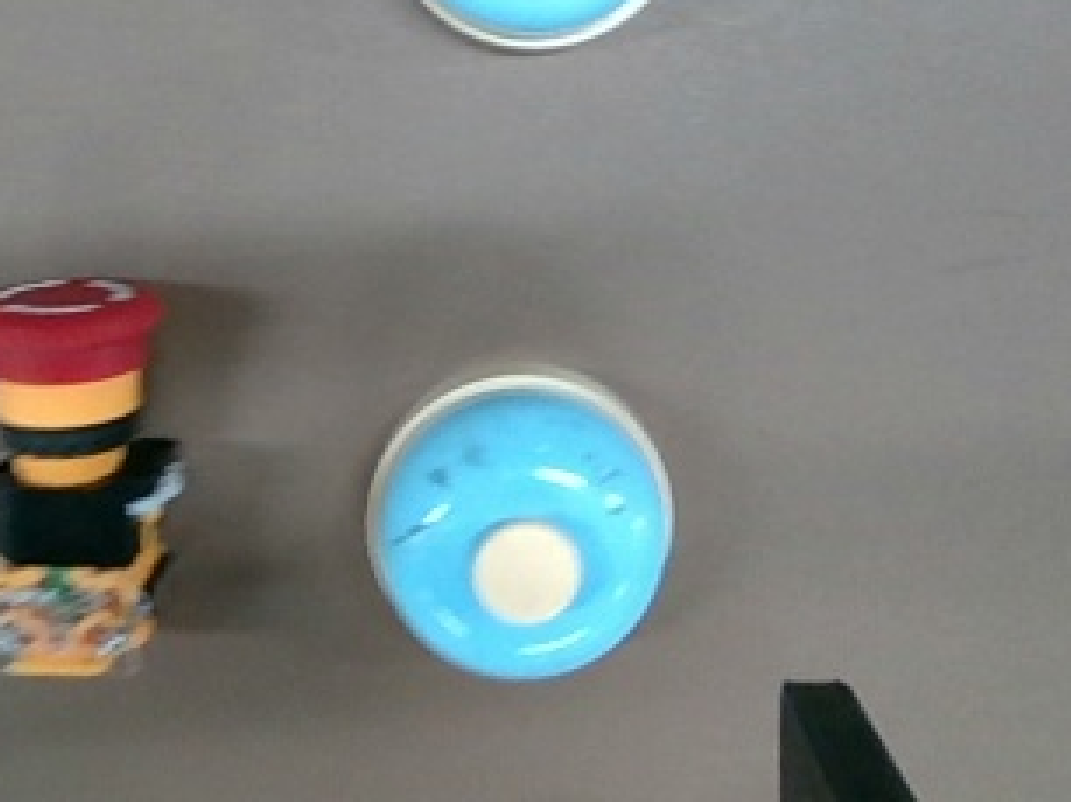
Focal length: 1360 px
<question>Suppose a gust pushed the bell leftward in the camera's view. Would that bring it nearer to the red emergency button seen at (x=71, y=481) side to side?</question>
<answer>yes</answer>
<question>False or true: from the camera, it is false that the bell is left of the red emergency button seen at (x=71, y=481)?</question>
<answer>true</answer>
